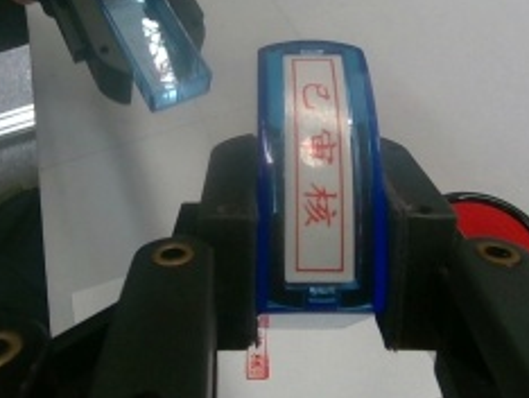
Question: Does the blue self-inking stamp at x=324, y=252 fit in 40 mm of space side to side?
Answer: Yes.

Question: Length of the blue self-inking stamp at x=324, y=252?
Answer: 51 mm.

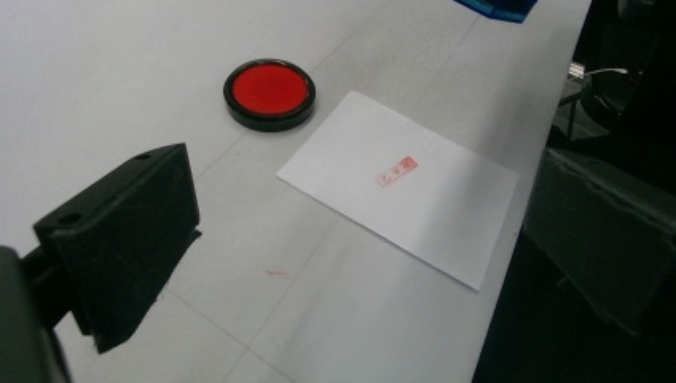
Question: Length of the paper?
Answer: 147 mm.

